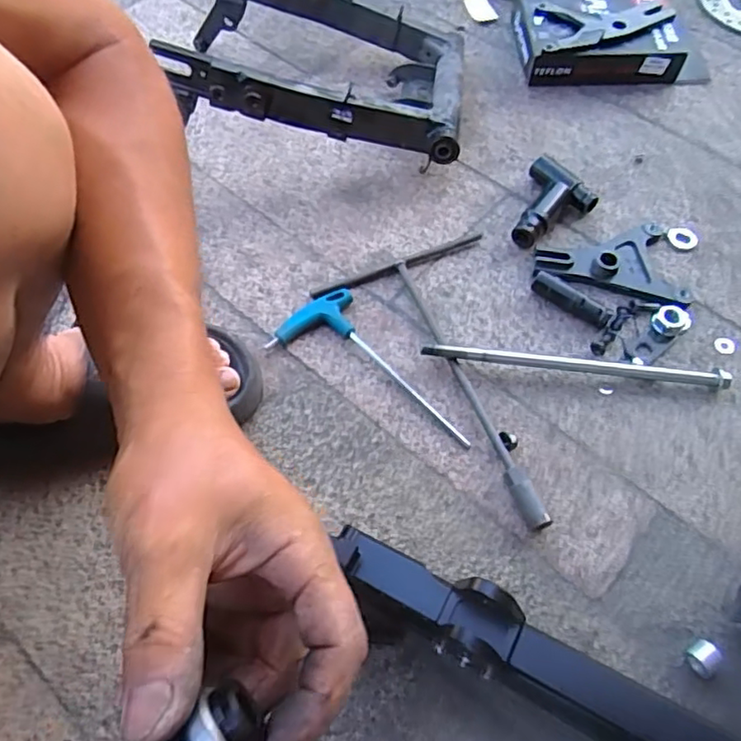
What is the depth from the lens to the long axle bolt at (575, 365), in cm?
53.9
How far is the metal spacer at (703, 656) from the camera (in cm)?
42.9
